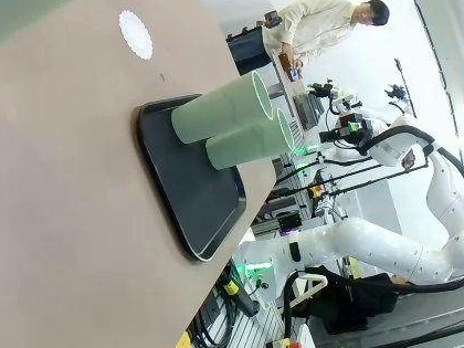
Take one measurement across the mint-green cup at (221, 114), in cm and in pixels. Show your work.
Physical size ≈ 7.1 cm
Edge pixels: (214, 91), (228, 132)
Apparent size = √((228 − 214)² + (132 − 91)²) = 43 px
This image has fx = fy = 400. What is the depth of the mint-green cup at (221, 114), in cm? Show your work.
Distance = focal length × physical size ÷ apparent size = 400 × 7.1 ÷ 43 = 66.0 cm
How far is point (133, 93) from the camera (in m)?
0.562
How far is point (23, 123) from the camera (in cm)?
35.2
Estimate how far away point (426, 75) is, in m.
3.328
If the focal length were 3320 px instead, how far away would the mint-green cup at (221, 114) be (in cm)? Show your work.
Distance = focal length × physical size ÷ apparent size = 3320 × 7.1 ÷ 43 = 548.2 cm
